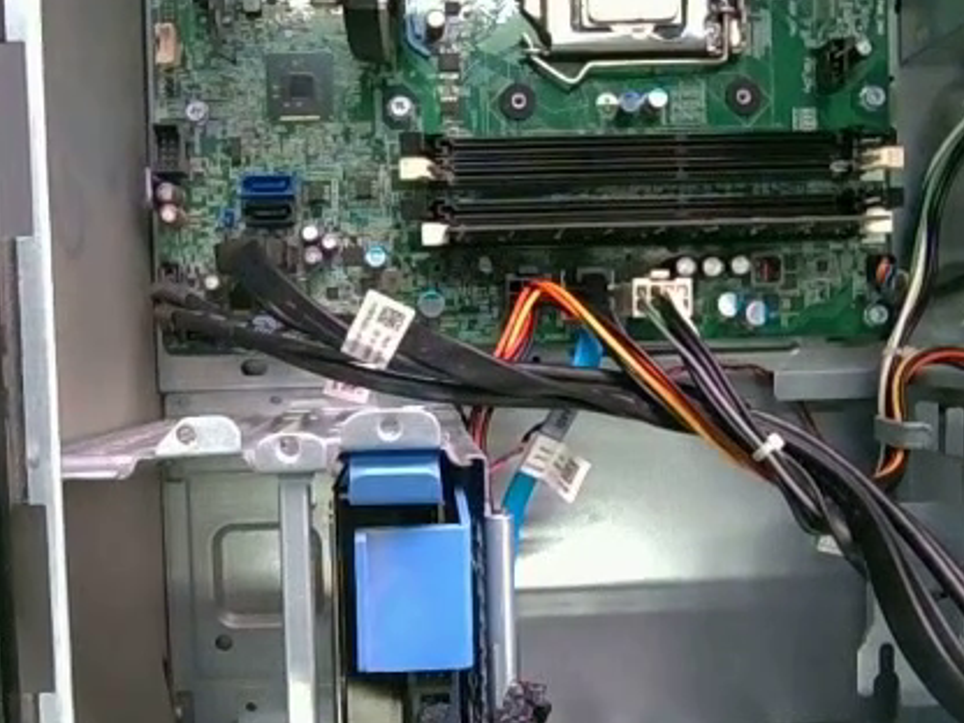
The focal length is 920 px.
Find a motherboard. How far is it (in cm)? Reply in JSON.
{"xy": [471, 56], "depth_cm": 29.9}
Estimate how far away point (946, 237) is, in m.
0.31
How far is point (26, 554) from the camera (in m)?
0.15
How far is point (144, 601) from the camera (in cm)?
28.6
